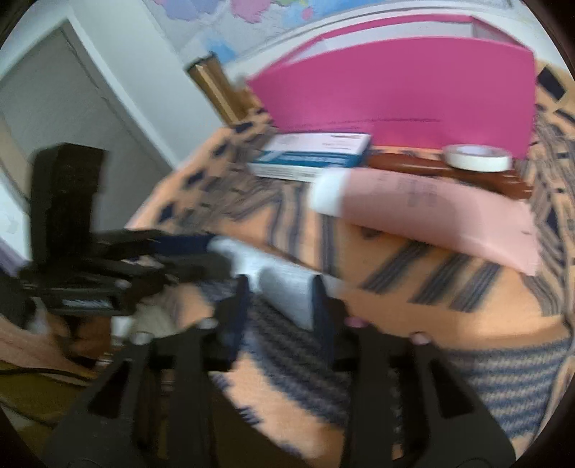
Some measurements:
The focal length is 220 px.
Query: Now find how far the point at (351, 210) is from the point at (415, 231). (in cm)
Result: 4.6 cm
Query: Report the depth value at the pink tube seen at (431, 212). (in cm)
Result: 11.0 cm
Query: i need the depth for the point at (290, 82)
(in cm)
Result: 19.7 cm
